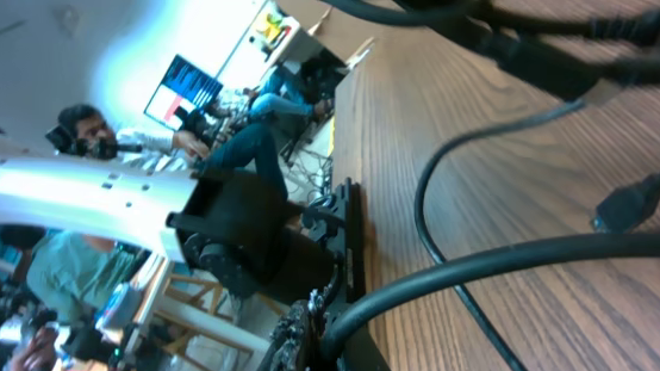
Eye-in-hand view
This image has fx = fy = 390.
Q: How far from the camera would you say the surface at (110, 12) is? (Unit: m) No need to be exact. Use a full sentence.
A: From the viewpoint of this photo, the surface at (110, 12) is 3.55 m away.
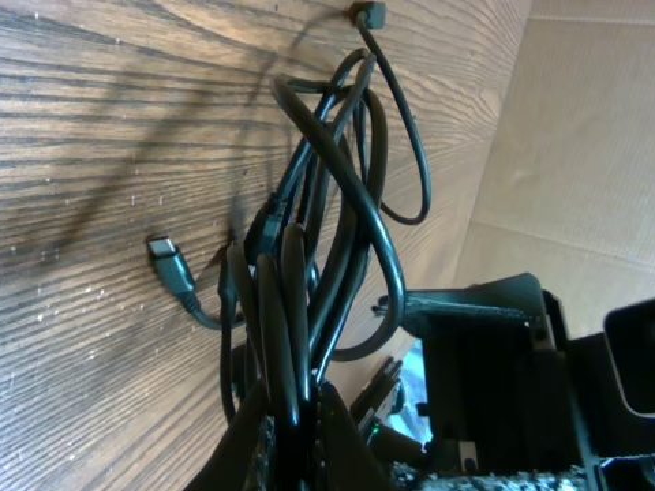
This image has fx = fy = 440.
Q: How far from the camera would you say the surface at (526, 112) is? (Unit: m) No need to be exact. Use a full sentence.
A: From the viewpoint of this photo, the surface at (526, 112) is 0.85 m away.
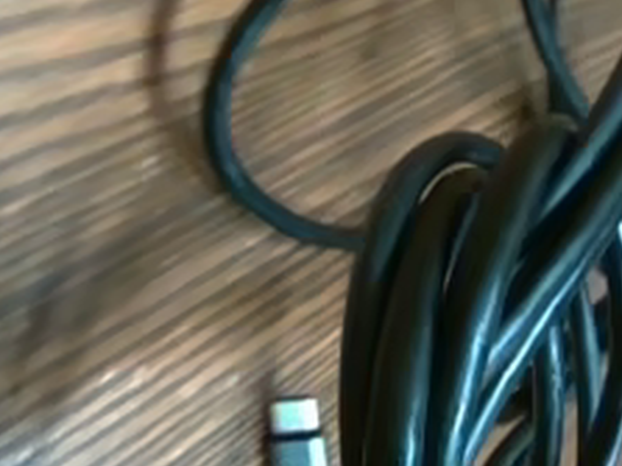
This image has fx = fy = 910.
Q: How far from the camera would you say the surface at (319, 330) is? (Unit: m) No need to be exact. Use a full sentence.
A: From the viewpoint of this photo, the surface at (319, 330) is 0.19 m away.
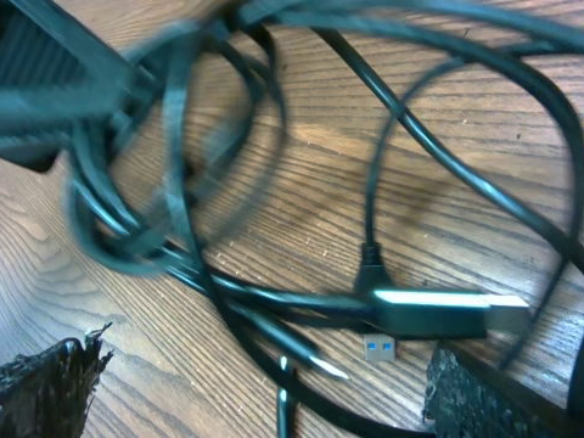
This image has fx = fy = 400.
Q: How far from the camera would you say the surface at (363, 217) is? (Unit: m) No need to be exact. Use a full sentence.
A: From the viewpoint of this photo, the surface at (363, 217) is 0.19 m away.
